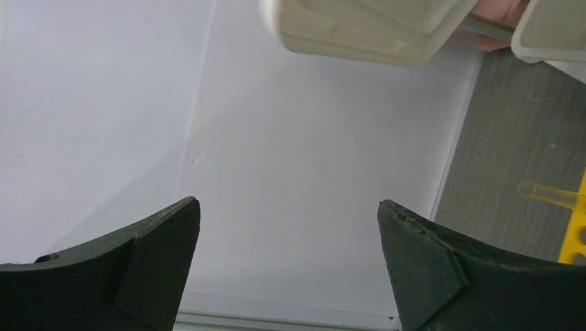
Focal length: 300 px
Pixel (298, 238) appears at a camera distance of 69.9 centimeters.
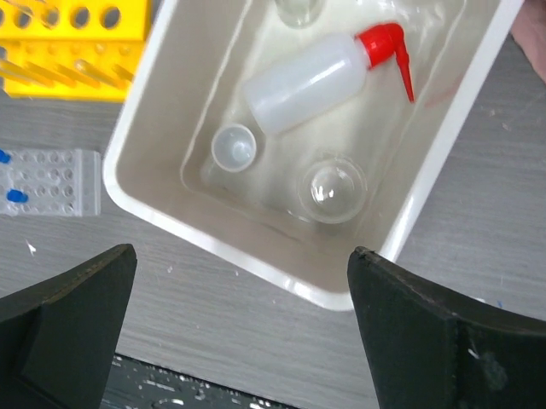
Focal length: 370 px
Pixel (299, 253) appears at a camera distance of 30.9 centimeters.
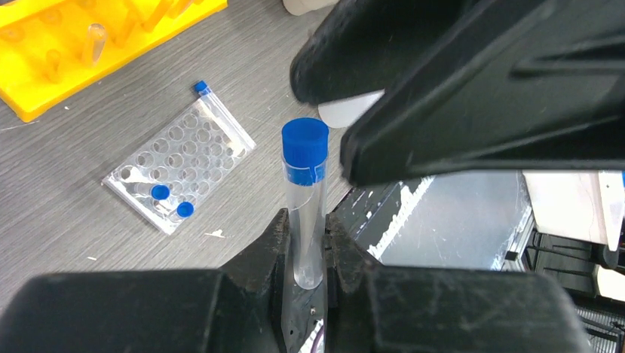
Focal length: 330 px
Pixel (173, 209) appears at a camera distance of 33.2 centimeters.
